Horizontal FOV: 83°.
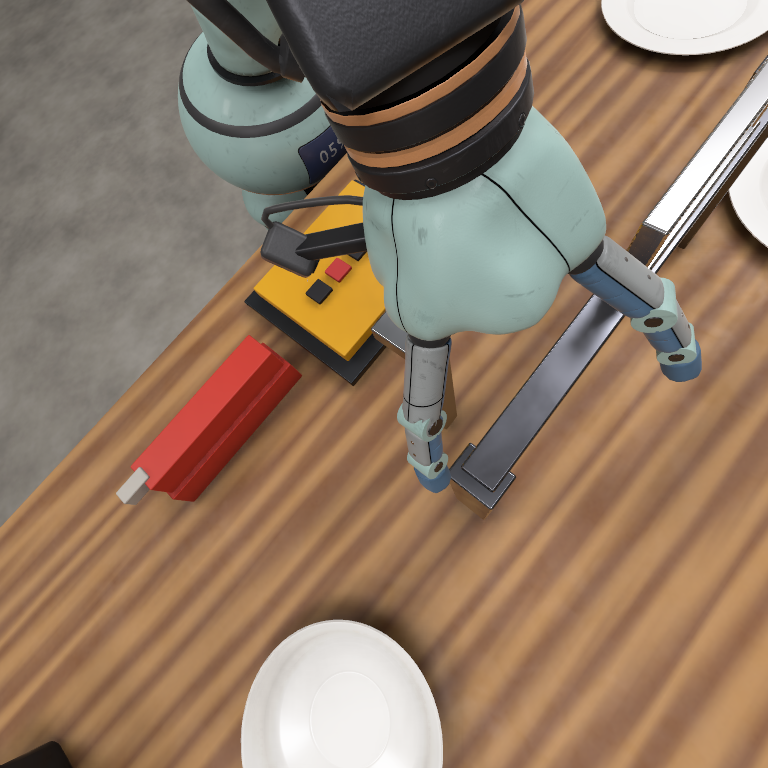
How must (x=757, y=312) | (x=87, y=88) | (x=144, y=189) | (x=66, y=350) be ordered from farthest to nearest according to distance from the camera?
(x=87, y=88) > (x=144, y=189) > (x=66, y=350) > (x=757, y=312)

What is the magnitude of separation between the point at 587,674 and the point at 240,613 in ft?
1.261

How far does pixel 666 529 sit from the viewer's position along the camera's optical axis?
462 mm

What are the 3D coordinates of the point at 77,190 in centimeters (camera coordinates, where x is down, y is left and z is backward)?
(-95.1, 150.6, -213.0)

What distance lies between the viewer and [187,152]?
2.066 meters

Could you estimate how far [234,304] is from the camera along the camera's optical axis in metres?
0.666

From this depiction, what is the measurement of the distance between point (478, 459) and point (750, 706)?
15.11 inches

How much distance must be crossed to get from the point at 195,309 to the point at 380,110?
1.819m

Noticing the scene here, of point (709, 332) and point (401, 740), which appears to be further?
point (709, 332)

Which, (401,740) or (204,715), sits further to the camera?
(204,715)

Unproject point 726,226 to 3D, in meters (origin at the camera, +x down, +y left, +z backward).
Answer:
(-0.202, -0.440, -0.557)

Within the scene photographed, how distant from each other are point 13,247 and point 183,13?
1.618m

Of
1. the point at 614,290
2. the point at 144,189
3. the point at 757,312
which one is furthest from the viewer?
the point at 144,189

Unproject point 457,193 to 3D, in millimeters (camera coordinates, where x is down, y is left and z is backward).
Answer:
(-58, -22, -131)

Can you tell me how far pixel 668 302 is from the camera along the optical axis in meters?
0.183

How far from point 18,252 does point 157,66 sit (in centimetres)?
123.2

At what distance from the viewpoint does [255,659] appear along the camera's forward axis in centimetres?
49.7

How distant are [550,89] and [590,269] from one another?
687 mm

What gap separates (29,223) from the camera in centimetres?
211.8

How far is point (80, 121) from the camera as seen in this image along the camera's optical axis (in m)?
2.306

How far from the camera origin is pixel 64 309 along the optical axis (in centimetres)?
189.0

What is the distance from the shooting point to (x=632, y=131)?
24.80 inches

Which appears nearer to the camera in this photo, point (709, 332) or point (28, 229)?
point (709, 332)
